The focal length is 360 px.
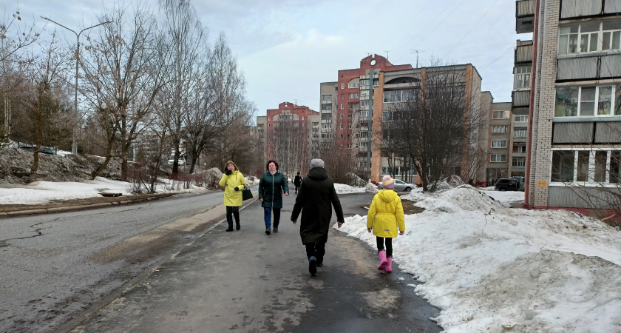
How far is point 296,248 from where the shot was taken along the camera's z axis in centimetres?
707

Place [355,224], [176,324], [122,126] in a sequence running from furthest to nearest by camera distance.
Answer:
[122,126] > [355,224] > [176,324]

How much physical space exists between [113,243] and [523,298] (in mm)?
7070

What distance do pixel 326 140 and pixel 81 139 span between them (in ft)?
82.5

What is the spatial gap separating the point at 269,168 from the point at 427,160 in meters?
15.4

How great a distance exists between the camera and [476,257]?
17.2ft

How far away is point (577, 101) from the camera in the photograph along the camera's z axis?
629 inches

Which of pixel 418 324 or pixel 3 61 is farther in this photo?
pixel 3 61

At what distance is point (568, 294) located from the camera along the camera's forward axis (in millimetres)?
3531

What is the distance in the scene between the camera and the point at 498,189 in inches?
1661

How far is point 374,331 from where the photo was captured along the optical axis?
343cm

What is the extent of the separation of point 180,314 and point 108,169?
99.4 ft

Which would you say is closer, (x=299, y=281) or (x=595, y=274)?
(x=595, y=274)

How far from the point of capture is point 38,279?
4785mm

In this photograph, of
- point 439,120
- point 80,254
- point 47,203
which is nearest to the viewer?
point 80,254

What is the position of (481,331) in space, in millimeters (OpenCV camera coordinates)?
(1528, 1475, 3201)

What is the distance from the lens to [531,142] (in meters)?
17.7

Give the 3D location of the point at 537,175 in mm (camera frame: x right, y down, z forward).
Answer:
(10417, 391, 16484)

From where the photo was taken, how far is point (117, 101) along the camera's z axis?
23.9 meters

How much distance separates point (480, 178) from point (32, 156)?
57.9 m

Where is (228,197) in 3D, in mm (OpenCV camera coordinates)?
(-1949, 750, 8555)

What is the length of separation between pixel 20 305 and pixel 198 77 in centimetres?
3457

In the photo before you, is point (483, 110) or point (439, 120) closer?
point (439, 120)
